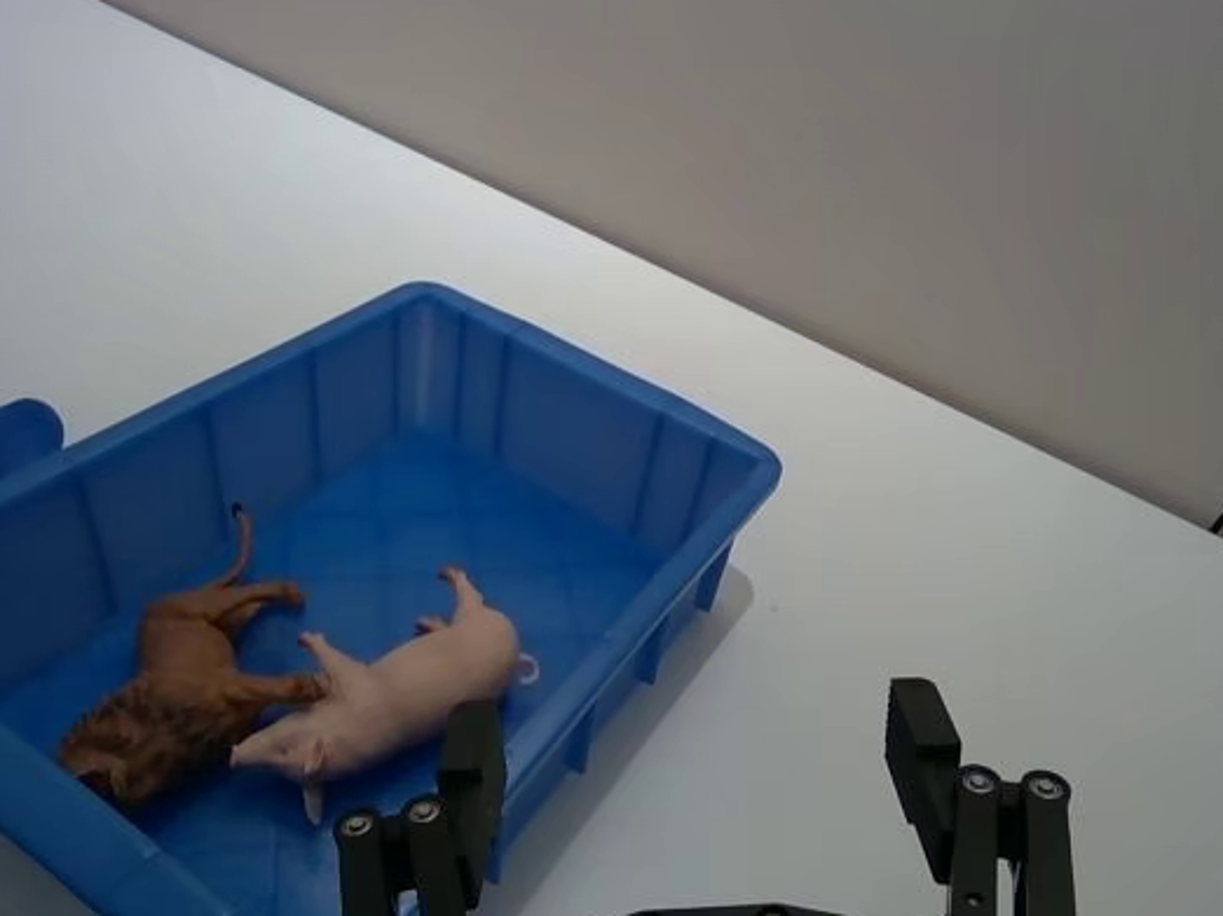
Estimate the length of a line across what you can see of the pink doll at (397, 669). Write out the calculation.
True size: about 8.9 cm
Endpoints: (248, 768), (493, 606)
Size in pixels = sqrt((493 - 248)^2 + (768 - 606)^2) = 294 px
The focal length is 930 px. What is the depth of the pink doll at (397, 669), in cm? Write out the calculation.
Depth = focal length * true size / size in pixels = 930 * 8.9 / 294 = 28.2 cm
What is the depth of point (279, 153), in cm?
60.6
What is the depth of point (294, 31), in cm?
66.6
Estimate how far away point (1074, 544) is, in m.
0.467
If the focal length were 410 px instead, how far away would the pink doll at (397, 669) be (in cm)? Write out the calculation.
Depth = focal length * true size / size in pixels = 410 * 8.9 / 294 = 12.4 cm
